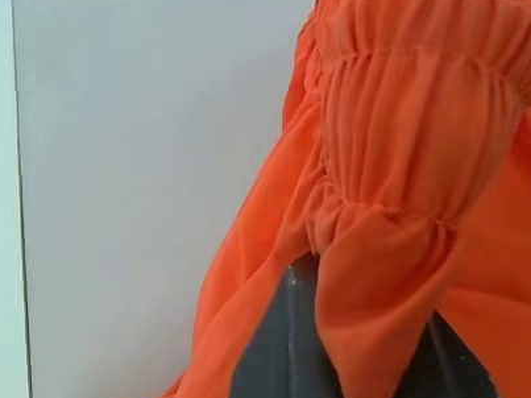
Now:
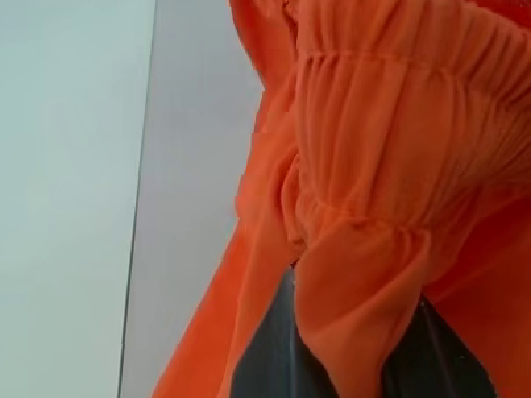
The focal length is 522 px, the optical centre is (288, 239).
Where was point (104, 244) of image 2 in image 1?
out of view
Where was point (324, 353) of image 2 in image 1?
moved
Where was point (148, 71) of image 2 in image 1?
[11, 12]
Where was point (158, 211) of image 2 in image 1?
[50, 187]
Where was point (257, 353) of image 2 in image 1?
on the gripper
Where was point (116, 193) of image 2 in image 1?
out of view
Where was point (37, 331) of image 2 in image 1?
out of view
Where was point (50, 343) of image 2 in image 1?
out of view
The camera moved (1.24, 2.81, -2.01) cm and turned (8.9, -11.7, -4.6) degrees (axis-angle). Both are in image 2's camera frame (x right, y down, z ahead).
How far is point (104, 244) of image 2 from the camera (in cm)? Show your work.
Same point in image 1: out of view, so can't triangulate
Depth by eye ~ 34.8 cm
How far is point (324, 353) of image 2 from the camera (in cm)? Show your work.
Same point in image 1: it moved, so can't triangulate
Depth by eye ~ 6.3 cm
